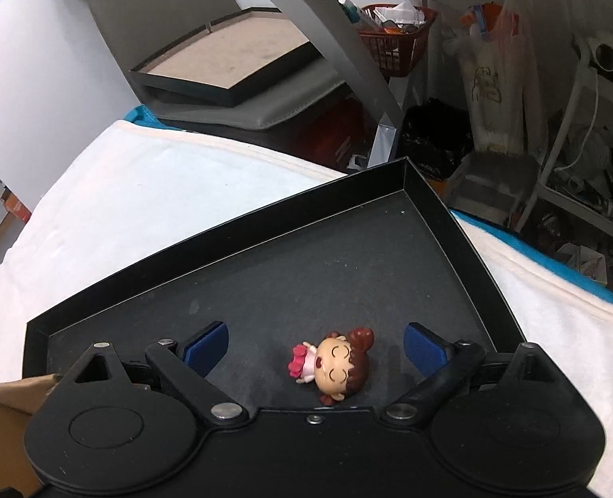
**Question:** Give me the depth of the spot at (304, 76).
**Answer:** 456 millimetres

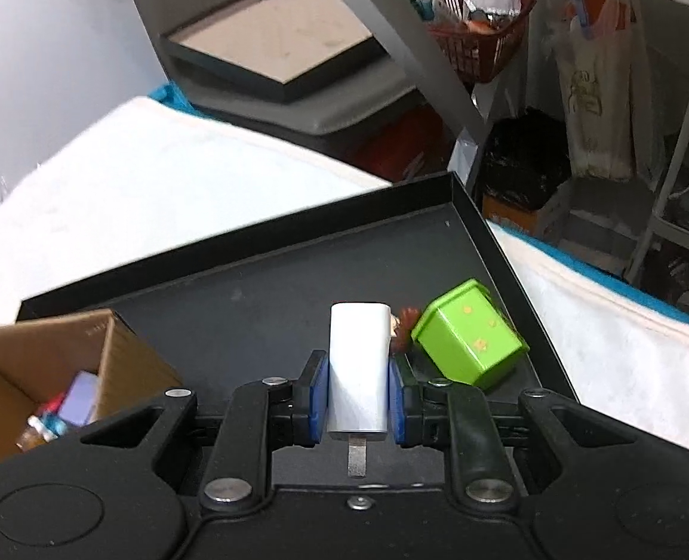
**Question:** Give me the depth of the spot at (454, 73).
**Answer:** 512 millimetres

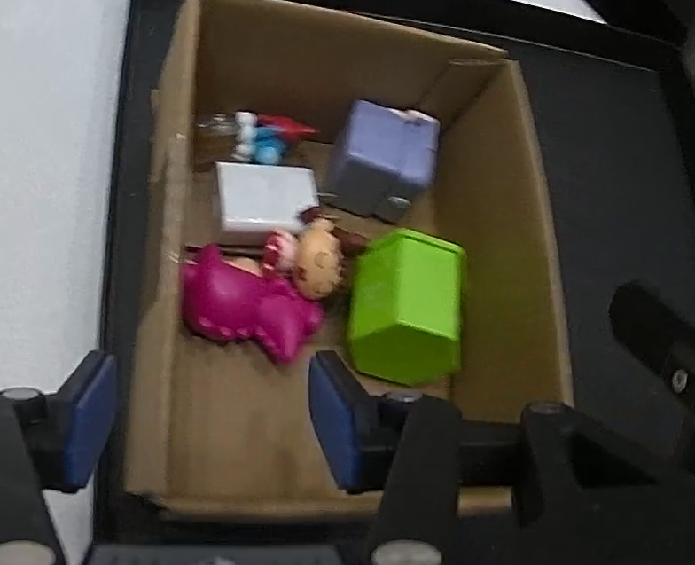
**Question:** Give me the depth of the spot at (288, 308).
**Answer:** 284 millimetres

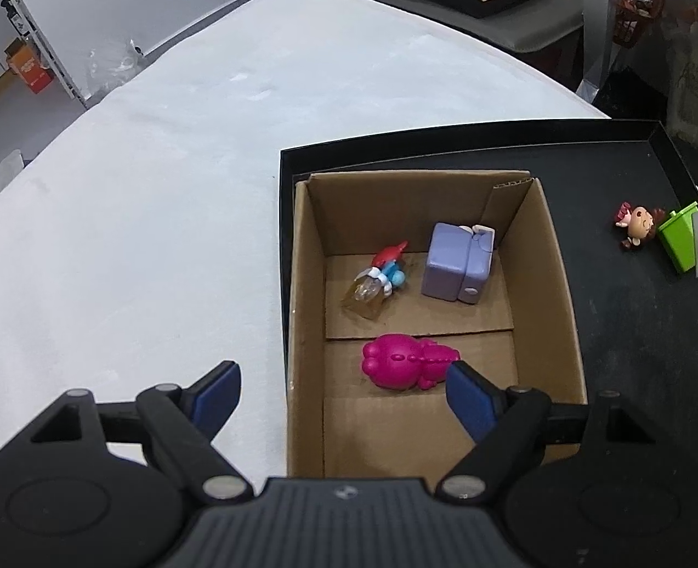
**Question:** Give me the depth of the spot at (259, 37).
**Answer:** 504 millimetres

